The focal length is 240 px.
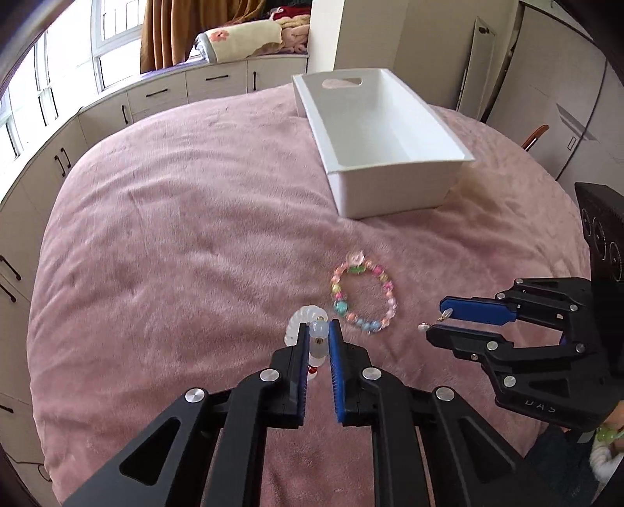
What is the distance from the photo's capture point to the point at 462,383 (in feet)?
0.64

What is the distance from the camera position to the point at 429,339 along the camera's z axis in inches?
5.70

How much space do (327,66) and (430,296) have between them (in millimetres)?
1282

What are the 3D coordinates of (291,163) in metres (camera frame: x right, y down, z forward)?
(-0.034, -0.157, 0.333)

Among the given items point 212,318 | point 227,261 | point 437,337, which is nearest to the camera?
point 437,337

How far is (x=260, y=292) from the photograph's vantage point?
223mm

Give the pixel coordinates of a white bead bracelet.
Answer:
(302, 318)

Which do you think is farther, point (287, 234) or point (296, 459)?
point (287, 234)

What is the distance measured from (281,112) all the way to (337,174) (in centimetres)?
29.4

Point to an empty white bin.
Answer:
[380,145]

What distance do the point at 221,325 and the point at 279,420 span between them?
0.499ft

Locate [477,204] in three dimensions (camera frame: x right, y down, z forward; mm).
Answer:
(244, -97, 288)

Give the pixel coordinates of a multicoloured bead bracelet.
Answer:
[364, 299]

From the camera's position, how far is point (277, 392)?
73 millimetres

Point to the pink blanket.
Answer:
(175, 234)

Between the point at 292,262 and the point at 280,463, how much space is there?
0.19 metres

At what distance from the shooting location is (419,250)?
0.27m

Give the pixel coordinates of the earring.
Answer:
[442, 318]

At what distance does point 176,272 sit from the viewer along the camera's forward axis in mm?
221

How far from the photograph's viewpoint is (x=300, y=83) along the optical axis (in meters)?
0.31

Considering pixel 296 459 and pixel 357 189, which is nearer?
pixel 296 459

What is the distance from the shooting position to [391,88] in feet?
1.06
